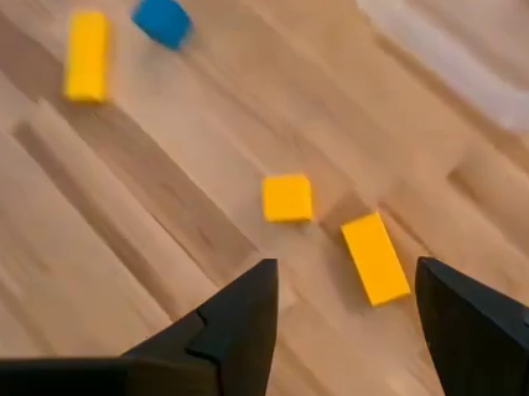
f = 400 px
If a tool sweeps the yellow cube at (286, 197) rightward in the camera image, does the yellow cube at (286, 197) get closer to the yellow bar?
yes
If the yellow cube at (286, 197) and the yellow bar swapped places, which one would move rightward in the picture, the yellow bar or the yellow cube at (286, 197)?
the yellow cube
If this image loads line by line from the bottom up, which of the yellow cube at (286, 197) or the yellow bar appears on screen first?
the yellow bar
